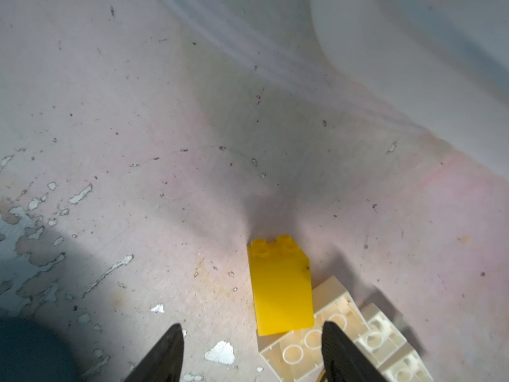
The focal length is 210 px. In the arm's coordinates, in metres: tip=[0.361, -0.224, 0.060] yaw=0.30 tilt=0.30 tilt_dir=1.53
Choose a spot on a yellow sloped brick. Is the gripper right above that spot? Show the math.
Yellow sloped brick: at (280, 287)
Spot straight below the gripper: (242, 274)
Error right in the image ≈ 0.018 m
Error up in the image ≈ 0.008 m, ignoring height (the point only appears below the landing spot because of the viewpoint)
Image right, in the arm's axes = (cos(yaw), sin(yaw)) = (cos(0.30), sin(0.30)) = (0.955, 0.296)
Image up, in the arm's axes = (-sin(yaw), cos(yaw)) = (-0.296, 0.955)
Move = error right · image right + error up · image up = 0.018 · (0.955, 0.296) + 0.008 · (-0.296, 0.955) = (0.015, 0.013) m
New position = tip + move = (0.361, -0.224) + (0.015, 0.013) = (0.376, -0.211) m
Distance to move = √(0.015² + 0.013²) = 0.01985 m
Lined up (within 0.02 m)? 0.01985 < 0.02, so yes
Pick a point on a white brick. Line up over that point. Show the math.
White brick: at (301, 350)
Spot straight below the gripper: (242, 274)
Error right in the image ≈ 0.036 m
Error up in the image ≈ -0.039 m
Image right, in the arm's axes = (cos(yaw), sin(yaw)) = (cos(0.30), sin(0.30)) = (0.955, 0.296)
Image up, in the arm's axes = (-sin(yaw), cos(yaw)) = (-0.296, 0.955)
Move = error right · image right + error up · image up = 0.036 · (0.955, 0.296) + (-0.039) · (-0.296, 0.955) = (0.046, -0.027) m
New position = tip + move = (0.361, -0.224) + (0.046, -0.027) = (0.407, -0.251) m
Distance to move = √(0.046² + (-0.027)²) = 0.053 m
Lined up to begin with (within 0.02 m)? 0.053 ≥ 0.02, so no
